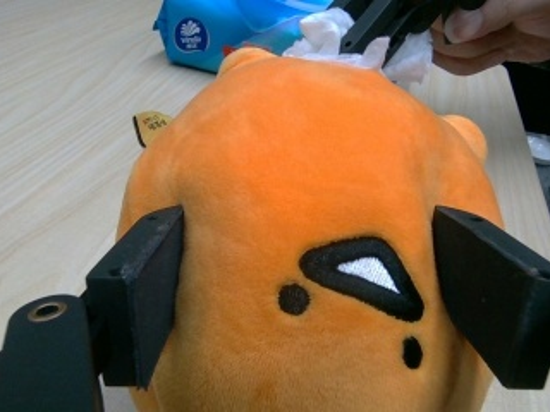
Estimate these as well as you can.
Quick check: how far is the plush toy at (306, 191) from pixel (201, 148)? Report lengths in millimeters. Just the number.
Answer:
28
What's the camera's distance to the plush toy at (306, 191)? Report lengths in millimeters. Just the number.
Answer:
79
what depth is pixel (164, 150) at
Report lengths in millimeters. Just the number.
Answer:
99
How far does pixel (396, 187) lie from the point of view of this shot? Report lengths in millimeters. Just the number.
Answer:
82
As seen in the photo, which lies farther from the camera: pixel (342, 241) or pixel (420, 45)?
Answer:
pixel (420, 45)
